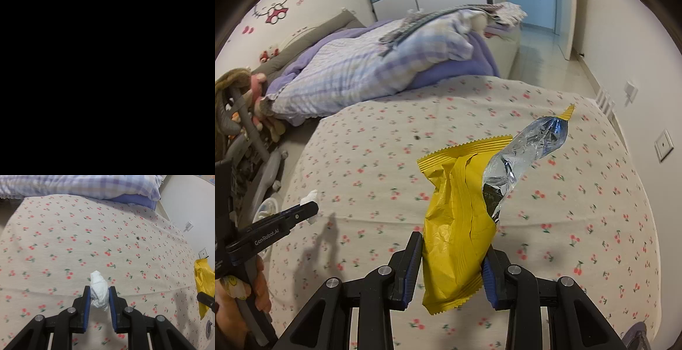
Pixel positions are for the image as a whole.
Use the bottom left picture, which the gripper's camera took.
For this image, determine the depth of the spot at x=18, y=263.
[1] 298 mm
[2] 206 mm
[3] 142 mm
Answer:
3
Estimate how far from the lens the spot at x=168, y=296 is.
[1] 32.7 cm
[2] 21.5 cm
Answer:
2
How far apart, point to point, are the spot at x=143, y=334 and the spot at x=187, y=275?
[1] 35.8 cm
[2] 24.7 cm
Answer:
1
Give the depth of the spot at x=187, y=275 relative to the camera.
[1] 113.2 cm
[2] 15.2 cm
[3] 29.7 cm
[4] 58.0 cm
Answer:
3
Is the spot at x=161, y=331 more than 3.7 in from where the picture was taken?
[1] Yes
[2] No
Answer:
2
